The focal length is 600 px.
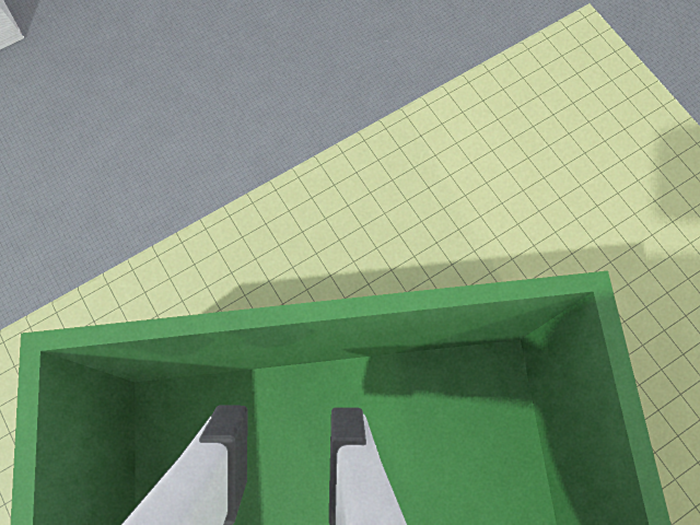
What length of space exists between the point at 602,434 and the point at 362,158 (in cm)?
13.8

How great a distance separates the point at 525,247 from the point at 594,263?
2.7cm

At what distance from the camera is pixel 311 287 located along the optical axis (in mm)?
230

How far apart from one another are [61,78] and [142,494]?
1.37 metres

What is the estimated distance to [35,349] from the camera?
0.15m

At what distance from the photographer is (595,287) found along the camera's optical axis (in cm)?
15.5

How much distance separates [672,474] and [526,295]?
0.356 feet

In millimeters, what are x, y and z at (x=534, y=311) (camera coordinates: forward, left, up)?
(171, -52, -14)

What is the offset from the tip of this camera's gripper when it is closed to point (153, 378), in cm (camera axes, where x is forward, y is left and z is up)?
(6.7, 5.5, 0.3)

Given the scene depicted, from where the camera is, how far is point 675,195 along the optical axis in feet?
0.79

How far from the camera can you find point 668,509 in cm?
20.6

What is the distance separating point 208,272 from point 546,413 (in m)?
0.13

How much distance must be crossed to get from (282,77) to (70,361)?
1.27 m

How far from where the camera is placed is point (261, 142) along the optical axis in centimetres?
130.3

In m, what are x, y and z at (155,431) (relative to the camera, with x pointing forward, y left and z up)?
(0.211, 0.068, -0.059)

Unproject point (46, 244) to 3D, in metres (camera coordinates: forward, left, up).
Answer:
(1.233, 0.617, 0.037)

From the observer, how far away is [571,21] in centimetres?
26.7

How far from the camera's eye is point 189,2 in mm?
1413

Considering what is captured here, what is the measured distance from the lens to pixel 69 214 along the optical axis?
4.110 feet
